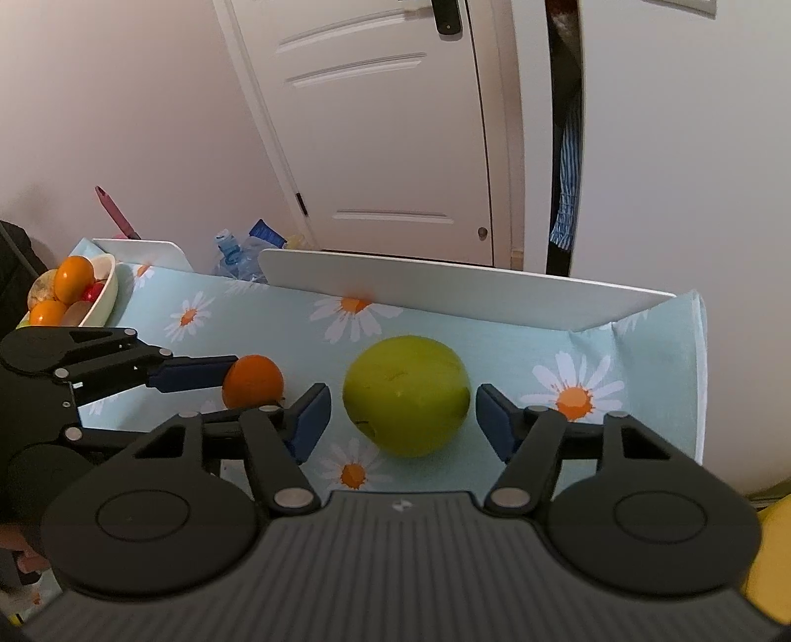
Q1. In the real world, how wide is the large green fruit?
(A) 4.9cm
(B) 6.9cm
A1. A

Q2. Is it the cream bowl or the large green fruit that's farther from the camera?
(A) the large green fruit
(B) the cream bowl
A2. B

